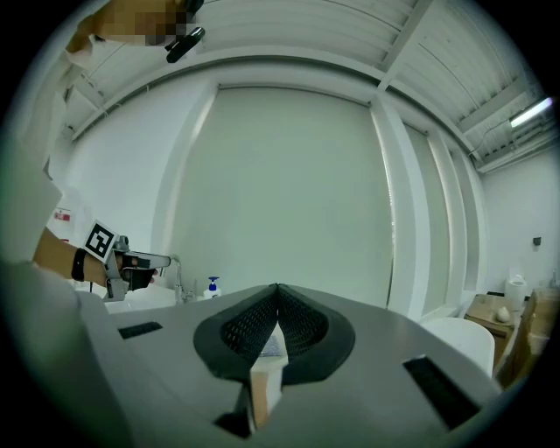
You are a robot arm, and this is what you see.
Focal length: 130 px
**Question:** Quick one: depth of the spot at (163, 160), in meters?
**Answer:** 0.593

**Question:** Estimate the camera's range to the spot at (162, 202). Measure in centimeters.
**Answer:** 63.6

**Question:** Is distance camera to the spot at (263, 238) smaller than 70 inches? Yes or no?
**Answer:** yes

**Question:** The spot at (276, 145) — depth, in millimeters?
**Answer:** 823

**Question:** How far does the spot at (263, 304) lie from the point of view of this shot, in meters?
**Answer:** 0.082

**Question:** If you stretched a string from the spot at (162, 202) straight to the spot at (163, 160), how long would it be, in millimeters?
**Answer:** 252

